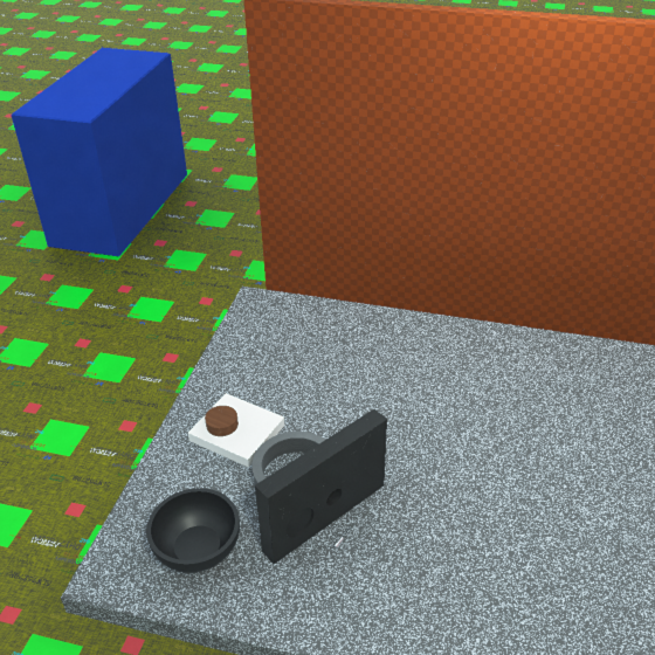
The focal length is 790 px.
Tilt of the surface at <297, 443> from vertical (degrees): 1
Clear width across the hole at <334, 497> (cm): 2
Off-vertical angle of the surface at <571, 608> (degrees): 90
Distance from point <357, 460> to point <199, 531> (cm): 18
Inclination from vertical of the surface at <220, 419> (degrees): 90
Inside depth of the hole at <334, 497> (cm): 1
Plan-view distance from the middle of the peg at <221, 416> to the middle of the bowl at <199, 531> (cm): 16
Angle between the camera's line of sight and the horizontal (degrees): 39
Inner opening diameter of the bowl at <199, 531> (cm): 8
